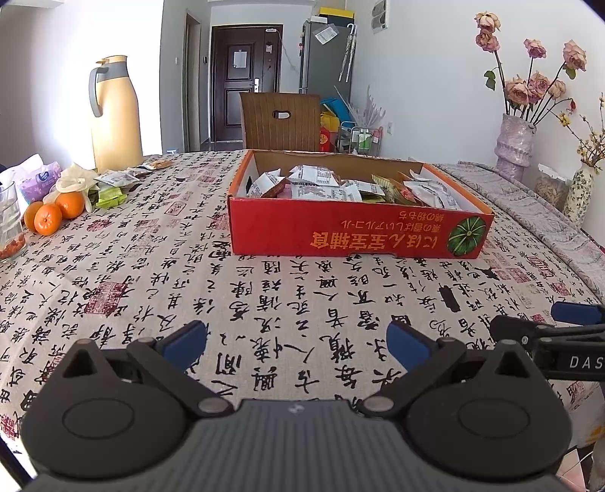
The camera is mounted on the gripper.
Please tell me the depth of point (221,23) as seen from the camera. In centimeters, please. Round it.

I'd estimate 332 centimeters.

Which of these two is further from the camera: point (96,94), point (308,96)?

Point (308,96) is more distant.

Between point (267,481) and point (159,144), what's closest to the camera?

Point (267,481) is in front.

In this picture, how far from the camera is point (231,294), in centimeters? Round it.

Roughly 26 centimeters.

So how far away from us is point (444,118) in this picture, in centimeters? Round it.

It's about 120 centimeters away.

